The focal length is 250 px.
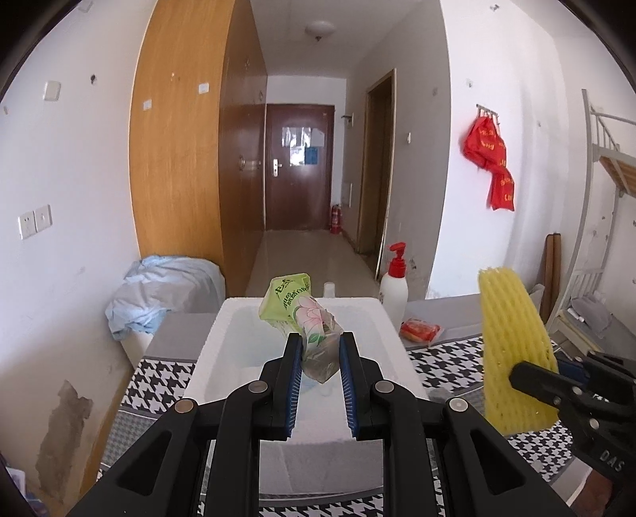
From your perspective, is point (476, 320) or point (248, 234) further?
point (248, 234)

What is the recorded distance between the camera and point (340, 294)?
6.910 feet

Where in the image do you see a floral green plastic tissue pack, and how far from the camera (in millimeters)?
(302,314), 126 millimeters

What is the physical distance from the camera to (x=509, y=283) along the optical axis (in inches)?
4.90

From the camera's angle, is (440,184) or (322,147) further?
(322,147)

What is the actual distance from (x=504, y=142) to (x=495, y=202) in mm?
414

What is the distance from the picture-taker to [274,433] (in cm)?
6.6

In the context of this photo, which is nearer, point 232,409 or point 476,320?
point 232,409

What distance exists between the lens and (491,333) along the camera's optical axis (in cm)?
12.1

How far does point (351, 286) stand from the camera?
224.8 cm

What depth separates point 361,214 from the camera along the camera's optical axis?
110.60 inches

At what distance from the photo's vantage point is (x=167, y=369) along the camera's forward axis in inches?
13.67

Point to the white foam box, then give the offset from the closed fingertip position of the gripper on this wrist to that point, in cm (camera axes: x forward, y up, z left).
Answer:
(215, 338), offset (7.5, -2.2, 9.6)

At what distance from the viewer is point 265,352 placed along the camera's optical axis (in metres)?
0.277

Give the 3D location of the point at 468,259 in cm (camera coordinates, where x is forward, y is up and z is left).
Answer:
(144.8, 12.2, -101.2)

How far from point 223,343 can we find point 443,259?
4.942ft

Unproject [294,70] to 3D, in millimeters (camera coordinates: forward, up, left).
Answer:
(2595, 3001, 366)

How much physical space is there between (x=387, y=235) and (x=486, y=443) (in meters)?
2.182

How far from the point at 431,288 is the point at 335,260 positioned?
1.454 m
